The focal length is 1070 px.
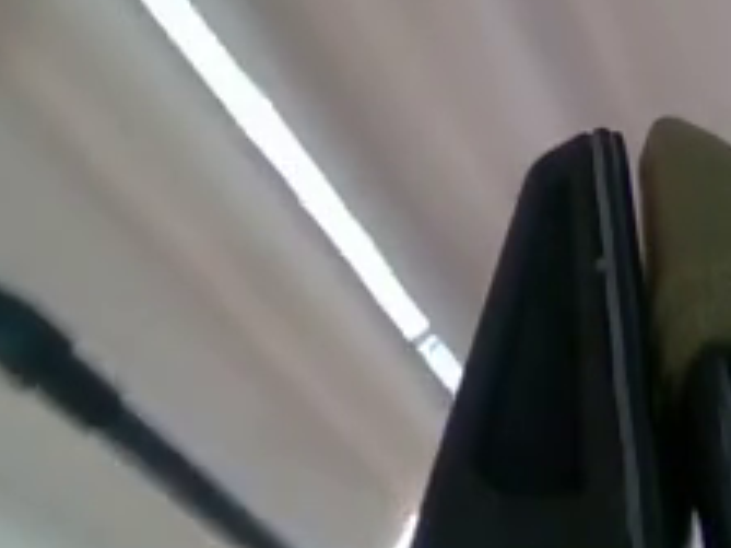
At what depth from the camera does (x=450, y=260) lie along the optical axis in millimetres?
935

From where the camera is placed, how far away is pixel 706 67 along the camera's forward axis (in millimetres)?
857

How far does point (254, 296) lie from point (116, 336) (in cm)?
11.1

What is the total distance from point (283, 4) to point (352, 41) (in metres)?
0.063

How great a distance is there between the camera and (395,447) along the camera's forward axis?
3.602 feet

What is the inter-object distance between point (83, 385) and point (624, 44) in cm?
52.1

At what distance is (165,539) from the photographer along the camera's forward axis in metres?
1.096

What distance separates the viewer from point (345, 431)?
1082 millimetres

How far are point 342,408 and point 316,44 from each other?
412mm

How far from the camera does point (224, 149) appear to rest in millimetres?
771

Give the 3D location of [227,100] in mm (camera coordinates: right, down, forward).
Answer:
(-90, -120, 744)

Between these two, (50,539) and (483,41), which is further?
(50,539)

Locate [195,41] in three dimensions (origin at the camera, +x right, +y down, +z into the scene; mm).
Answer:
(-107, -152, 705)

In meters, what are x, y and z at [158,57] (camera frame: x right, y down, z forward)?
(-0.128, -0.140, 0.703)

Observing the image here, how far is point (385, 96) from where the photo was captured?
81.1 centimetres

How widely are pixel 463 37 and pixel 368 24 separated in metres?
0.070

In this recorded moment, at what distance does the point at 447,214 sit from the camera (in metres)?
0.906

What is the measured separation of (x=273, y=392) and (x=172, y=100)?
0.356m

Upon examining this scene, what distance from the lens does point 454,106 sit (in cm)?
82.9
